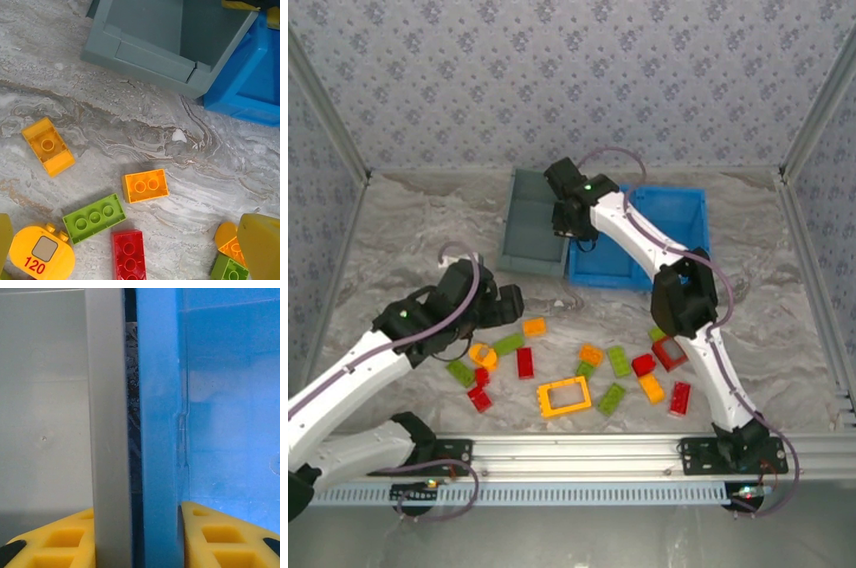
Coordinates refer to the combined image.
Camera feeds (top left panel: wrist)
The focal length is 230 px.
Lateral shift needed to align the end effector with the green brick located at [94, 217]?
3.2 centimetres left.
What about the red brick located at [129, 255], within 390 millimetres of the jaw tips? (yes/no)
Yes.
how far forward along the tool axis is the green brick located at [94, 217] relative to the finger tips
12.0 centimetres.
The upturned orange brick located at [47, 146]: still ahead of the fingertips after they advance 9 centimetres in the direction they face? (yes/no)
Yes.
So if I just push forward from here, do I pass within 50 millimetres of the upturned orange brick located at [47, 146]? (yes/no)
No.
